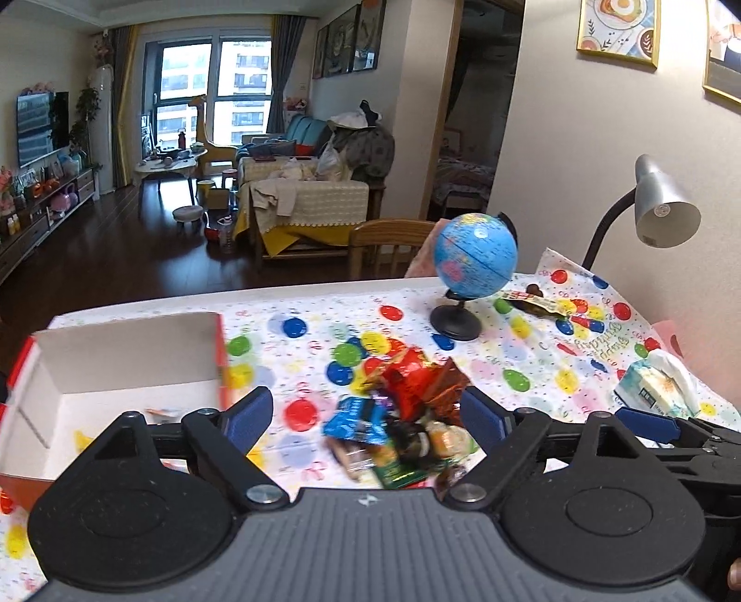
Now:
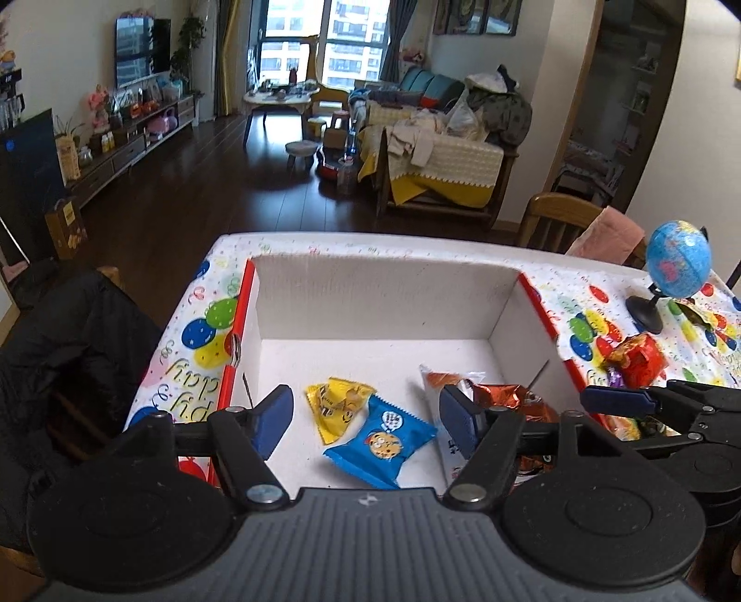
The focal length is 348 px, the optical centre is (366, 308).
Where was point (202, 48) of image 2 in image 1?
[98, 120]
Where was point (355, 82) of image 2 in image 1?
[243, 138]
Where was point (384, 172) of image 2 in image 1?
[255, 227]
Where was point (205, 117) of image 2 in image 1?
[105, 190]
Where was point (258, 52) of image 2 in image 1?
[154, 117]
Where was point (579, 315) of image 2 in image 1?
[352, 340]
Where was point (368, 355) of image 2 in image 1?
[124, 400]
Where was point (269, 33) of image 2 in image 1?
[165, 95]
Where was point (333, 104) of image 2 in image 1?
[223, 163]
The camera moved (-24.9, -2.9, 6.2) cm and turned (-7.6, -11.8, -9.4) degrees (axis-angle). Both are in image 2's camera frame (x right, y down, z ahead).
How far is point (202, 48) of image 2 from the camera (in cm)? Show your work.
In image 1: (98, 120)
Lens distortion: too large to triangulate
Depth by eye ≈ 289.5 cm
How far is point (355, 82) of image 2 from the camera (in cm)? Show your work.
In image 1: (243, 138)
Lens distortion: too large to triangulate
Depth by eye ≈ 376.9 cm
